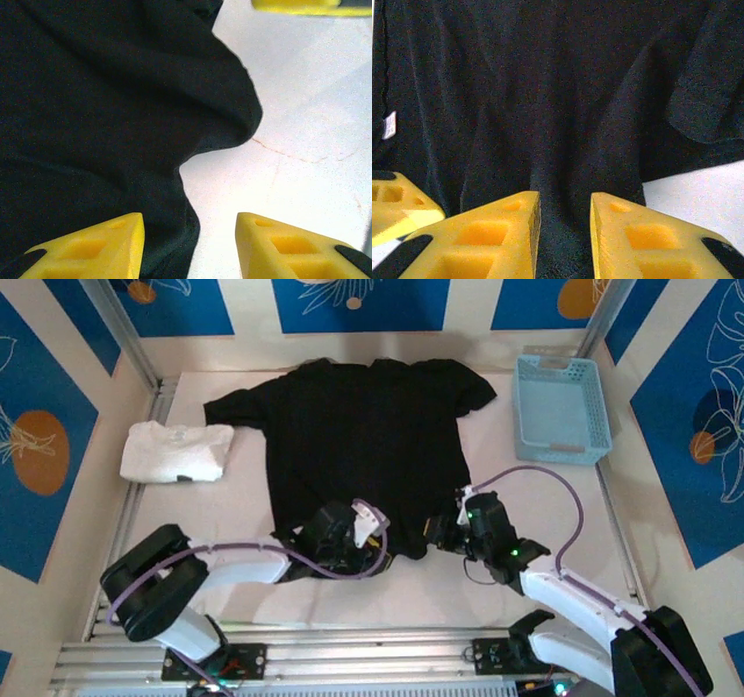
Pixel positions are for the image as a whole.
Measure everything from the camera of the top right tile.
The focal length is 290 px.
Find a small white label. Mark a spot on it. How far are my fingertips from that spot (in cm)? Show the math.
Where the fingertips would meet: at (565, 206), depth ~ 9.4 cm
Small white label: at (390, 125), depth ~ 32.5 cm
Ahead = object depth - fingertip depth = 32.5 - 9.4 = 23.1 cm
Right of the fingertips ~ -19.5 cm
Down from the fingertips ~ -0.7 cm
Distance = sqrt(ahead**2 + right**2 + down**2) = sqrt(23.1**2 + (-19.5)**2 + (-0.7)**2) = 30.2 cm
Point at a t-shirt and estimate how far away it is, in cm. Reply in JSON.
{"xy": [549, 36], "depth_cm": 20.0}
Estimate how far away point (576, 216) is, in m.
0.159
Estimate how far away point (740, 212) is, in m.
0.123
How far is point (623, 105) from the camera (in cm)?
15.3
